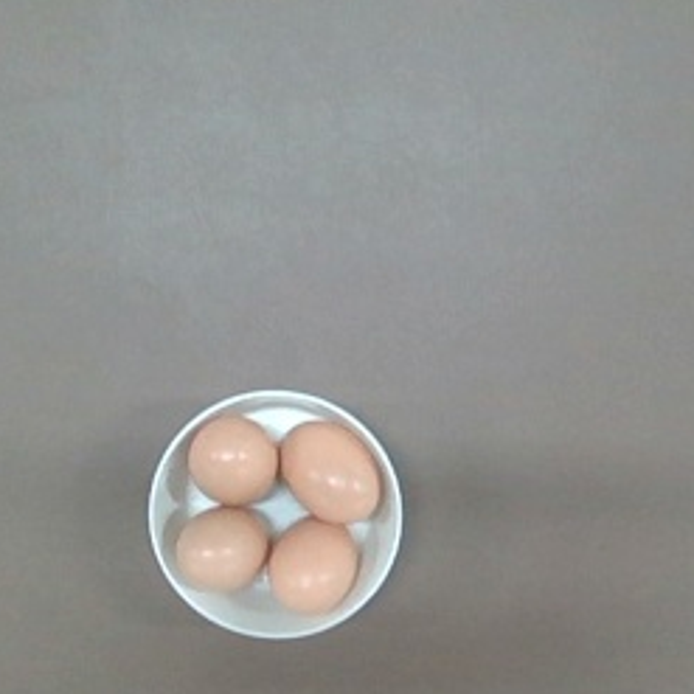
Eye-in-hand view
If the goal is to get the orange-brown egg at pixel (220, 552) farther from the photo's vertical midline, should I tap its right or left side?
(1) right
(2) left
Answer:
(1)
Panning which way, right or left, would be a mistake if you want the top egg at pixel (234, 462) centred in the shot?
(1) left
(2) right
Answer:
(2)
If I pad the canvas so the orange-brown egg at pixel (220, 552) ends up centred, which side needs the extra padding, right or left?
(1) right
(2) left
Answer:
(2)
If a lid made to fit the orange-brown egg at pixel (220, 552) were put over the bowl at pixel (251, 613), would it be too small?
(1) no
(2) yes
Answer:
(2)
